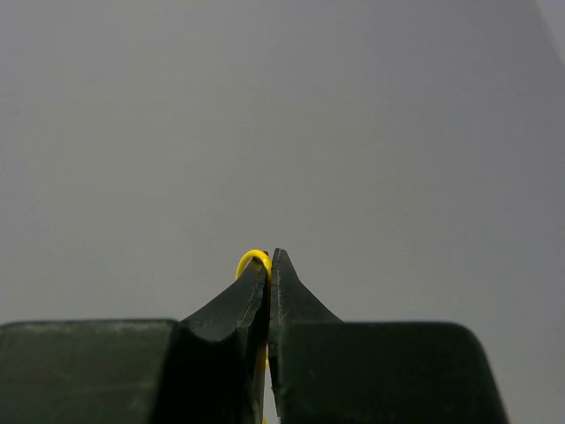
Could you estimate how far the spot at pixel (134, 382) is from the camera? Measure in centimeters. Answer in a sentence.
The distance from the camera to the spot at pixel (134, 382) is 3.1 centimetres.
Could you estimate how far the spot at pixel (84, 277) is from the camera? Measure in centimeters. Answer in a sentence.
The distance from the camera to the spot at pixel (84, 277) is 35.8 centimetres.
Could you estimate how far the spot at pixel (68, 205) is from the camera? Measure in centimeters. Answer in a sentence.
The distance from the camera to the spot at pixel (68, 205) is 34.4 centimetres.
